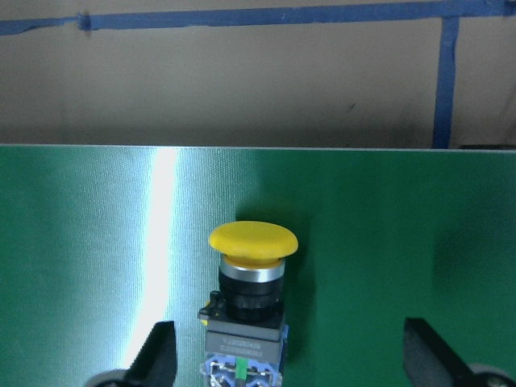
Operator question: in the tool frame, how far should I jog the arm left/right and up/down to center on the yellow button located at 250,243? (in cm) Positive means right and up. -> -1.6, 3.6
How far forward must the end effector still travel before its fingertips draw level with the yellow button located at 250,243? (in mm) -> 5
